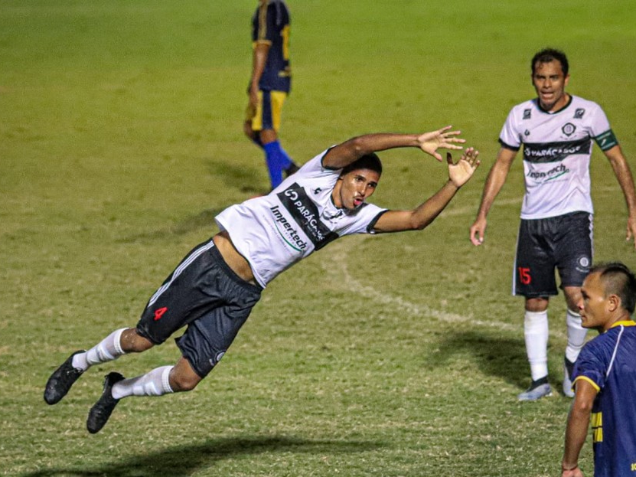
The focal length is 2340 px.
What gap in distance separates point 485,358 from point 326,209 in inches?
213

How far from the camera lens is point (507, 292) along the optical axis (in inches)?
876

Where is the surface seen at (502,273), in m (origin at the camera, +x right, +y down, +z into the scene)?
(1.85, 0.35, 23.53)

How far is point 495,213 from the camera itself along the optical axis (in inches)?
1122

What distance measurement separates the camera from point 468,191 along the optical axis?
3104 centimetres

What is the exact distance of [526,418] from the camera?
16.2 meters

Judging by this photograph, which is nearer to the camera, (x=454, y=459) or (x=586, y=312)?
(x=586, y=312)

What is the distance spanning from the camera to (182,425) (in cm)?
1631

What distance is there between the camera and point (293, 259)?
13.9 meters

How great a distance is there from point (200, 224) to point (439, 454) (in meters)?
13.4

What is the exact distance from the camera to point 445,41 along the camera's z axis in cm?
5833

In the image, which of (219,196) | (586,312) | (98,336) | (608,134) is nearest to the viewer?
(586,312)

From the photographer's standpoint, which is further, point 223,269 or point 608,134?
point 608,134

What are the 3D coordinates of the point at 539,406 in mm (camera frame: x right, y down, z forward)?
(1577, 1195, 16696)

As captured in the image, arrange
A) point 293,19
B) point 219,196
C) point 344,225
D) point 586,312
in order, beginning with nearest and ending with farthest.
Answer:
point 586,312, point 344,225, point 219,196, point 293,19

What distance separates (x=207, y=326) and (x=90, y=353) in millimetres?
968

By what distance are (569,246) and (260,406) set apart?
2.52m

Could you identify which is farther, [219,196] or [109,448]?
[219,196]

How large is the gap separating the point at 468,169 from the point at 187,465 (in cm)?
305

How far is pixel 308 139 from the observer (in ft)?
125

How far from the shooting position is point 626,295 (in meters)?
10.2

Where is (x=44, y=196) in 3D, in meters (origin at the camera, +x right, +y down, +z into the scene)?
(-3.67, -0.57, 31.42)

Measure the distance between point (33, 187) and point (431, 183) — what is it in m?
5.53
